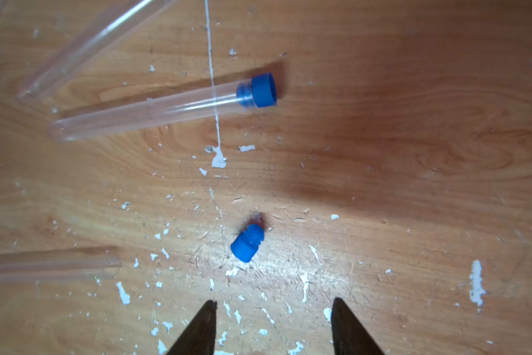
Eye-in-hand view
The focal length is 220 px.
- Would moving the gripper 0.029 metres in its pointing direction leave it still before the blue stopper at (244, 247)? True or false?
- true
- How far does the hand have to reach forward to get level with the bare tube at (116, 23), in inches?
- 4 inches
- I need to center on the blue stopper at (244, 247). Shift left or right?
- left
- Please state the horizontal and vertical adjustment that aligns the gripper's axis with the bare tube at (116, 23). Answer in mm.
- 103 millimetres to the left, then 114 millimetres up
